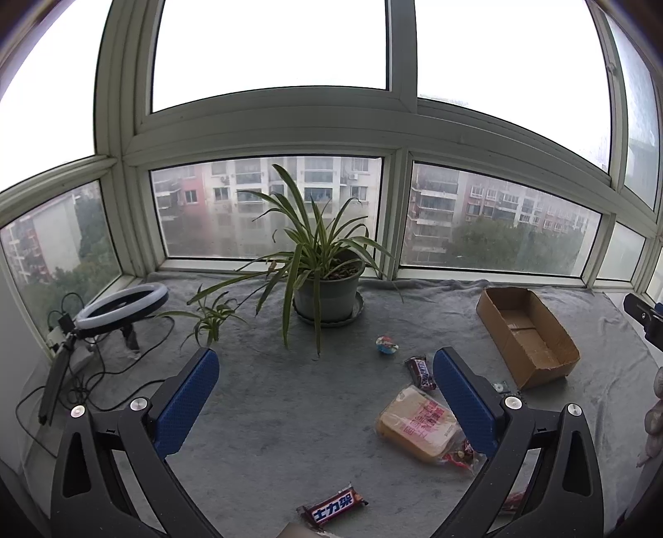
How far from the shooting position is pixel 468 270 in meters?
0.67

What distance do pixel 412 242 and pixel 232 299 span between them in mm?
474

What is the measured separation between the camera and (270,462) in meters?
0.27

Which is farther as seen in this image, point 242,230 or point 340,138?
point 242,230

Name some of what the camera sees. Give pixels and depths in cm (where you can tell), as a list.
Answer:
- potted spider plant (327,286): 44.1 cm
- ring light (119,306)
- box (526,331): 46.0 cm
- bread pack (418,422): 28.1 cm
- dark chocolate bar (421,371): 38.1 cm
- small round candy (385,344): 43.8 cm

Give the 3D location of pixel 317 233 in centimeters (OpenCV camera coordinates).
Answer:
(-1.6, -7.2, 43.2)

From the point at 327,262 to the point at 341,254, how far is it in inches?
3.02

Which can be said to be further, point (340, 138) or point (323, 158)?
point (323, 158)

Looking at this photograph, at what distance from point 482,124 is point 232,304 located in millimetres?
731

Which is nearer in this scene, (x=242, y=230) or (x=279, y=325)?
(x=279, y=325)

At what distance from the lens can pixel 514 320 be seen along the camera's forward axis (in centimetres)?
49.9

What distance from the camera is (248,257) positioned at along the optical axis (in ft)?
2.27

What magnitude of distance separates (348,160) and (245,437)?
0.57 metres

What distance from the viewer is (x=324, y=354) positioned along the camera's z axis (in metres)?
0.44

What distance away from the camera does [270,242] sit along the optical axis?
663 millimetres

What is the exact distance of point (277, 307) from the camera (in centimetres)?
55.1

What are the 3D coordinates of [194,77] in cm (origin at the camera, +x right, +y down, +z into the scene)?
(-31.9, -47.9, 41.3)

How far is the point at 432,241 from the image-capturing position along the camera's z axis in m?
0.64
